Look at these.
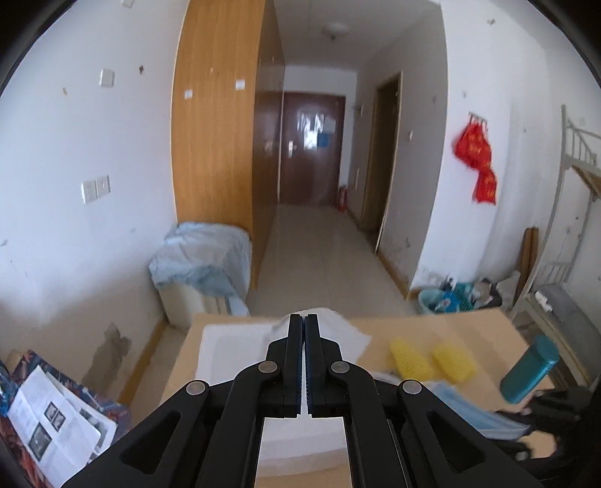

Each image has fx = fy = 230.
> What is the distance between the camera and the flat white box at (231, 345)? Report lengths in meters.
Around 0.26 meters.
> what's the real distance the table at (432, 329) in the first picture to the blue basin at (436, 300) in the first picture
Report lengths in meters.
Around 1.32 meters.
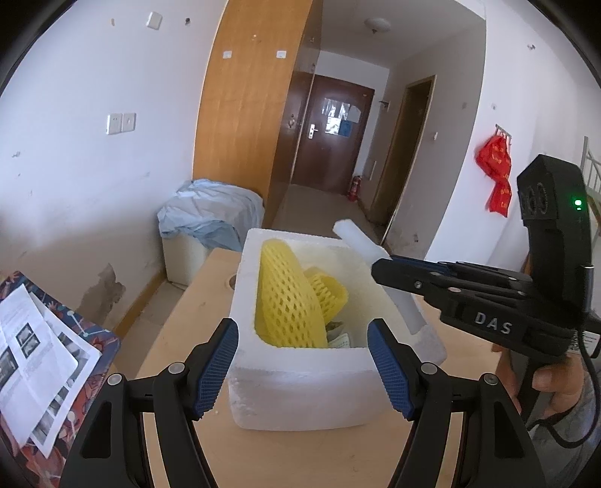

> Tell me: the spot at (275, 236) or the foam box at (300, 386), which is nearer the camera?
The foam box at (300, 386).
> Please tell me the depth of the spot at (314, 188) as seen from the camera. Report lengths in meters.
Around 3.90 meters.
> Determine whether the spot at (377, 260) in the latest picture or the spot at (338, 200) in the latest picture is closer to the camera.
The spot at (377, 260) in the latest picture.
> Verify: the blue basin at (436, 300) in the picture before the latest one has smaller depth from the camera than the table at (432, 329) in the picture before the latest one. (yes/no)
No.
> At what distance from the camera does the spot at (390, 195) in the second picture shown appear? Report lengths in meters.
Around 2.76 meters.
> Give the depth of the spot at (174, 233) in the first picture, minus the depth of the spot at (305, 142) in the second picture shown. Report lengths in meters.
-2.05 meters.
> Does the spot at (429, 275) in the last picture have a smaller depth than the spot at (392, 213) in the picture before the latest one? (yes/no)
Yes.
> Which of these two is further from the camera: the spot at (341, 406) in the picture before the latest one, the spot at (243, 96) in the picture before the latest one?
The spot at (243, 96) in the picture before the latest one.
